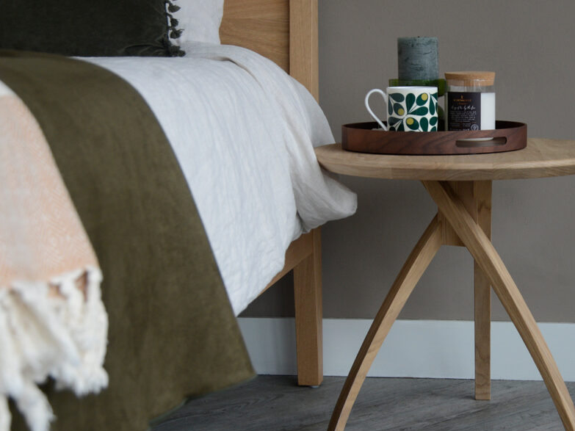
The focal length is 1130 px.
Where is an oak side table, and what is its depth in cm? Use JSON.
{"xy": [474, 233], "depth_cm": 190.5}
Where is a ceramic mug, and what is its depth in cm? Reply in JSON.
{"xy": [407, 108], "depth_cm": 193.7}
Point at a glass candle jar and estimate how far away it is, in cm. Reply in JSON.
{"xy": [470, 100], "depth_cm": 193.4}
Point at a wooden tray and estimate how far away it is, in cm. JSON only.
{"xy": [434, 140], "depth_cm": 186.7}
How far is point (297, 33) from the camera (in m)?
2.235
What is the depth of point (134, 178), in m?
1.390
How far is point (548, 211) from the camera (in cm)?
234.7
